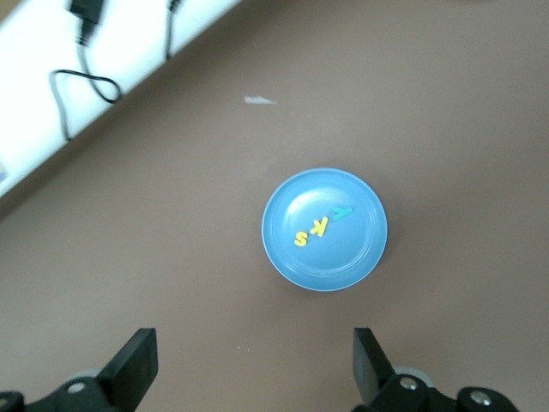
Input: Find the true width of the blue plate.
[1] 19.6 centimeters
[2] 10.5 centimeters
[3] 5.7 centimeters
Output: 1
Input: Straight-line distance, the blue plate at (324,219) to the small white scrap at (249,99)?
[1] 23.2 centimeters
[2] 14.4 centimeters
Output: 1
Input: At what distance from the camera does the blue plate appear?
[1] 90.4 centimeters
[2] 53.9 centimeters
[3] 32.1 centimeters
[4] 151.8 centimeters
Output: 2
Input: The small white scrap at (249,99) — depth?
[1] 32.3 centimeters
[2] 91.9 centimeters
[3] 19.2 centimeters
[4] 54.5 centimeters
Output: 4
